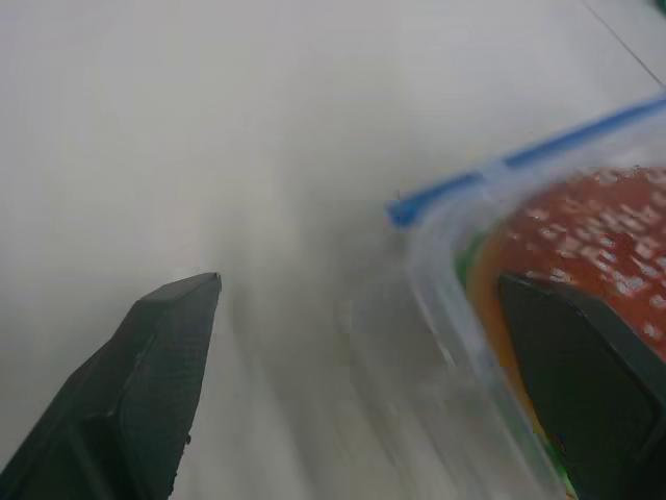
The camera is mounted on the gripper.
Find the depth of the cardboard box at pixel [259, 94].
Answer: I'd need a view that shows the cardboard box, and this one doesn't.
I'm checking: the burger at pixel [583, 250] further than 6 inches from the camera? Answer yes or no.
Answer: no
